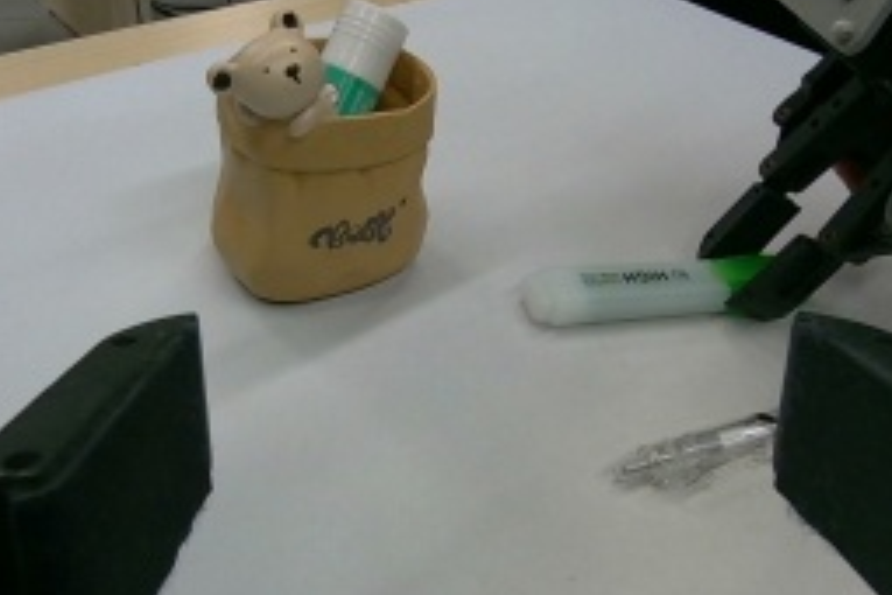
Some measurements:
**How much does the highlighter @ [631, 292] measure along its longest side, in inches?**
It comes to about 3.6 inches.

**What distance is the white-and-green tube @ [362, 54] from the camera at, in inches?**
Approximately 10.6 inches.

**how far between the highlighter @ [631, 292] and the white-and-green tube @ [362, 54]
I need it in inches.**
5.3 inches or so.

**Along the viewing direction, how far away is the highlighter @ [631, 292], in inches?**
Its depth is about 11.5 inches.

